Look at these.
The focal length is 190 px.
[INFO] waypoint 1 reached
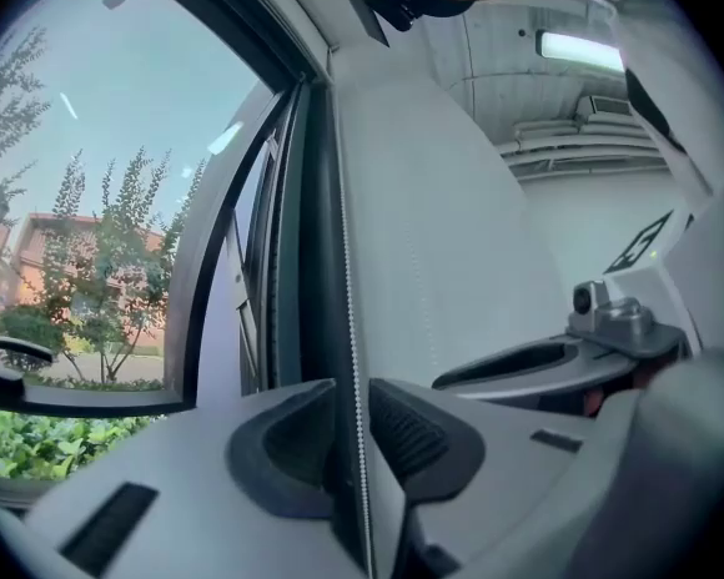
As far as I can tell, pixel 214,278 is 260 millimetres from the camera.
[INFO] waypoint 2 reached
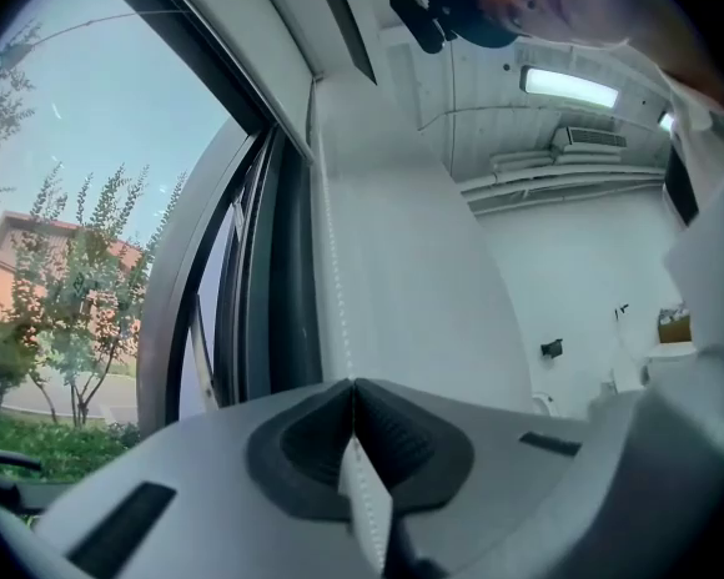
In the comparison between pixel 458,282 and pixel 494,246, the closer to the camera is pixel 458,282.
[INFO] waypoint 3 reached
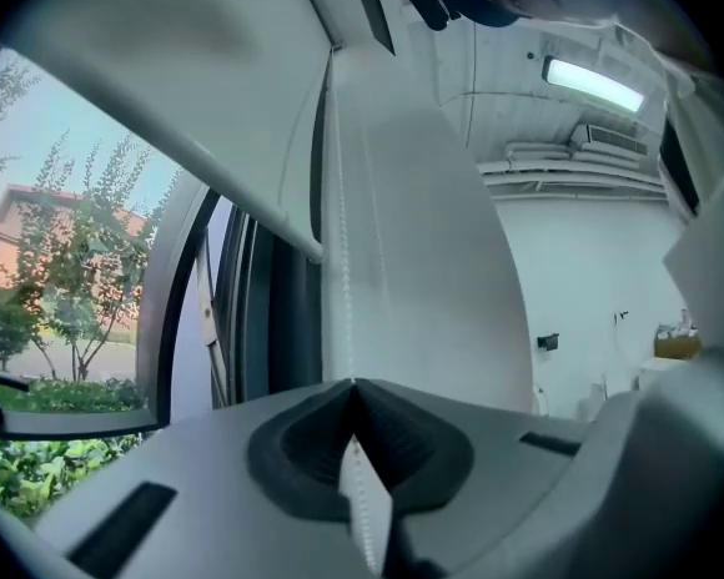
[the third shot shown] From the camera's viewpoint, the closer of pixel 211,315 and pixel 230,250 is pixel 211,315.
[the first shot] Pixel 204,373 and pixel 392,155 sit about 468 millimetres from each other.
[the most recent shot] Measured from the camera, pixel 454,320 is 182 millimetres away.
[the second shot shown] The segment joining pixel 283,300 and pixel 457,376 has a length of 211 millimetres.
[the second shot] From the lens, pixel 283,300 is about 216 millimetres away.
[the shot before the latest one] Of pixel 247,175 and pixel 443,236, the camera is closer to pixel 443,236.
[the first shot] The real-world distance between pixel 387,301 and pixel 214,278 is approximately 279 millimetres.
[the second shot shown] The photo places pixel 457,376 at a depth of 172 millimetres.
